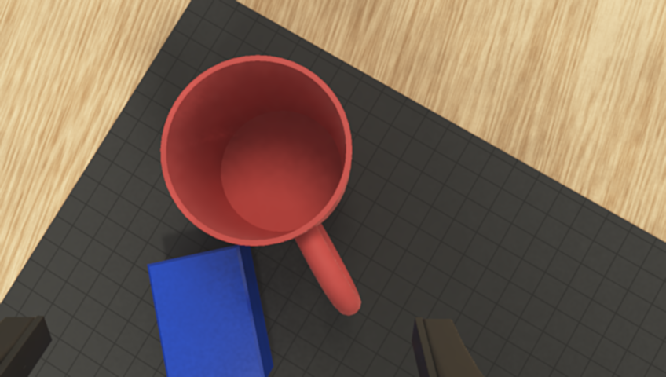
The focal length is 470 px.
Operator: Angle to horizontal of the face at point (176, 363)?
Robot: 0 degrees.
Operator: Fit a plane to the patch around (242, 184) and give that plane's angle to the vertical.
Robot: 90 degrees.
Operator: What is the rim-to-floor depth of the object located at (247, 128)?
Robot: 6.4 cm.
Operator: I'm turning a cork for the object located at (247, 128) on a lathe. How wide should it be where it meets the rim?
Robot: 6.7 cm.
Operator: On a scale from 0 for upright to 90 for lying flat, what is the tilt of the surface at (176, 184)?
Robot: 1 degree.
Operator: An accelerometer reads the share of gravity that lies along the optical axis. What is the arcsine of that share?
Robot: 85 degrees.
